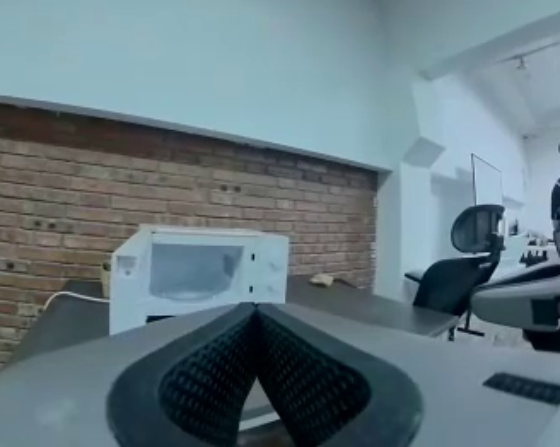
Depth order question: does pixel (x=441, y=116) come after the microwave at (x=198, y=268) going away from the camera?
Yes
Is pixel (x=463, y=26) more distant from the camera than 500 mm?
Yes
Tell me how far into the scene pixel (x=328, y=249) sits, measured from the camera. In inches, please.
60.6 in, roughly.
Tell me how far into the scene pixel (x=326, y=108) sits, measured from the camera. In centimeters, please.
About 133.3 cm from the camera.
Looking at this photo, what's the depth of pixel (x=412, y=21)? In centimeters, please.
148.1 cm, roughly.
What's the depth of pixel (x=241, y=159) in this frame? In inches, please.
The camera is 47.6 in from pixel (x=241, y=159).
